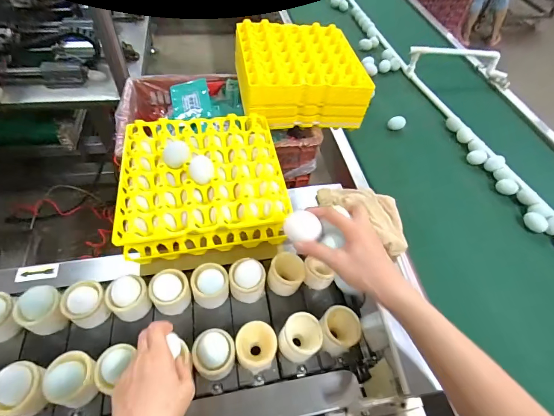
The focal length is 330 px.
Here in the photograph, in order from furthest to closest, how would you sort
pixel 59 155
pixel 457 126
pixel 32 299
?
pixel 59 155, pixel 457 126, pixel 32 299

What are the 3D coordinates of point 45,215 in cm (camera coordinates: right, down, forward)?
(-116.1, 3.5, 164.1)

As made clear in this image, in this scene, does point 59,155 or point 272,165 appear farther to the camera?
point 59,155

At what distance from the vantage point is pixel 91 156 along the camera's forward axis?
1.605m

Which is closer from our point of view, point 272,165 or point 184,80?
point 272,165

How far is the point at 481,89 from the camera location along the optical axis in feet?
4.358

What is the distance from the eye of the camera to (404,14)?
5.643 feet

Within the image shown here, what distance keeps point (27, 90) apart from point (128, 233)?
1162 millimetres

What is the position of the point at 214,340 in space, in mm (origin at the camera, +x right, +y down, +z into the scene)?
(-90, 191, 472)

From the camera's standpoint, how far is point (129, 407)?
0.340 m

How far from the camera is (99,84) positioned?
133.7 cm

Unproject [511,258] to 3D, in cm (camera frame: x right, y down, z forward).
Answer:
(58.7, 12.7, 82.1)

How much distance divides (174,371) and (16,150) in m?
1.582

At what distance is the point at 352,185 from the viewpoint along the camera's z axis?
95.0cm

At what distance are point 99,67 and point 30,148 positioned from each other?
0.522 m

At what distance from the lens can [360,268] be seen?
381 mm

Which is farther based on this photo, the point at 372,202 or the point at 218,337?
the point at 372,202

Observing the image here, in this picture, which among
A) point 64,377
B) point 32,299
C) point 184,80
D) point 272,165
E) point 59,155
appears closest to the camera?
point 64,377

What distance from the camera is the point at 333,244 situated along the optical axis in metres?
0.429

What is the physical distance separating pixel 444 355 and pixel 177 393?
0.951 ft

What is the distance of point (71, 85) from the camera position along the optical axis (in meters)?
1.331

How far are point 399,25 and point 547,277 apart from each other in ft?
4.761

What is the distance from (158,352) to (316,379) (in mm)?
263
